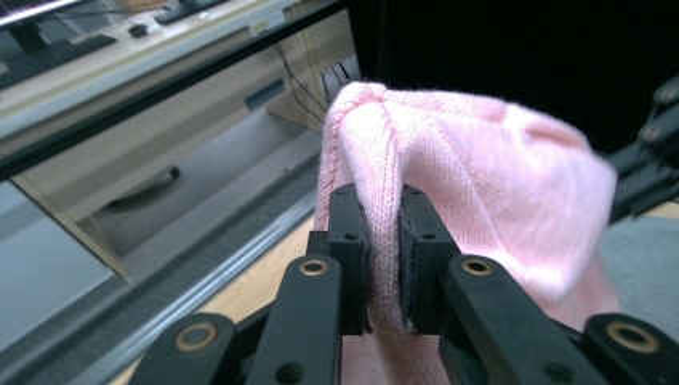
I'd like to know which is nearer the camera: the spot at pixel [526, 79] or the spot at pixel [80, 164]. Reply in plain English. -> The spot at pixel [80, 164] is closest.
How far is the spot at pixel [610, 340] from the spot at pixel [80, 164], in cm? Reply in plain English. -> It comes to 142 cm.
Is it the case that the spot at pixel [194, 23] lies farther from the camera than the spot at pixel [610, 340]? (Y/N) -> Y
I need to know which is nearer the camera, the spot at pixel [228, 235] or the spot at pixel [566, 358]. Reply in plain English. -> The spot at pixel [566, 358], by the look of it.
Tell me if the spot at pixel [188, 267] is nearer to the camera than 70 cm. (Y/N) -> N
